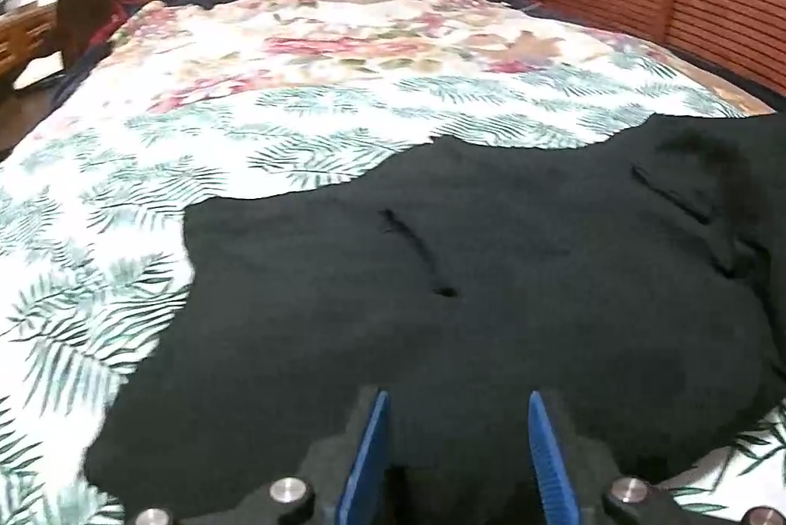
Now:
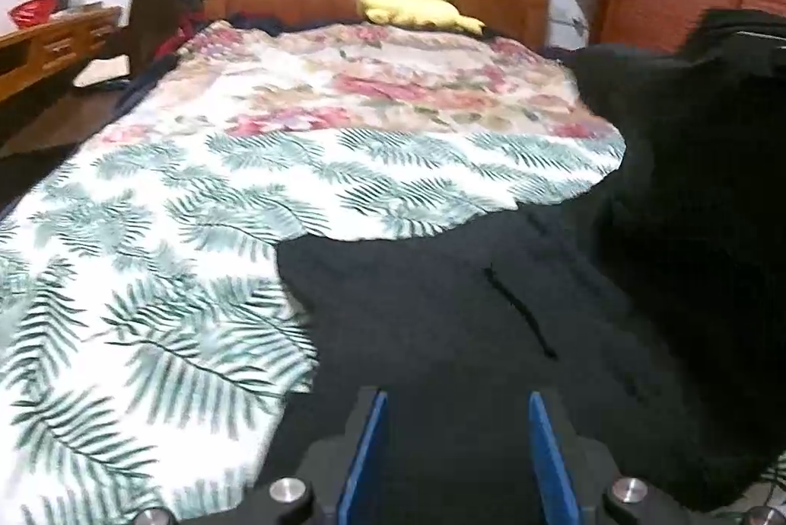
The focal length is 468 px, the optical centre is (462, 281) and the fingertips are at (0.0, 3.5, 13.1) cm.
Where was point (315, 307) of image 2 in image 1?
[200, 275]
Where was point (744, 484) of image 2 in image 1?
[703, 451]
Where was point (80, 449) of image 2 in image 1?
out of view
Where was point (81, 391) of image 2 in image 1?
out of view
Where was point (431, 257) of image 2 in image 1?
[326, 205]
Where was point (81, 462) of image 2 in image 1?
out of view
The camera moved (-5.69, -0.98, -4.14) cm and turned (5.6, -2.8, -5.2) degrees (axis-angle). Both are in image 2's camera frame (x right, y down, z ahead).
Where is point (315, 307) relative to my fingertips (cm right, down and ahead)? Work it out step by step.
Same point in image 1: (200, 275)
Lens distortion: too large to triangulate
Depth ~ 30.9 cm
Right of the camera ~ -10.1 cm
Down from the camera ~ 1.8 cm
From the fingertips = (right, down, depth) - fingertips = (-10.1, 1.8, 30.9) - (0.0, 3.5, 13.1) = (-10.1, -1.7, 17.8) cm
If I closed now, would that point be between the fingertips? no
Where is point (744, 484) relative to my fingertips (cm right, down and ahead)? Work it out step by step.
Same point in image 1: (703, 451)
Lens distortion: too large to triangulate
Depth ~ 20.8 cm
Right of the camera ~ 15.8 cm
Down from the camera ~ 11.3 cm
From the fingertips = (right, down, depth) - fingertips = (15.8, 11.3, 20.8) - (0.0, 3.5, 13.1) = (15.8, 7.8, 7.7) cm
If I closed now, would that point be between the fingertips? no
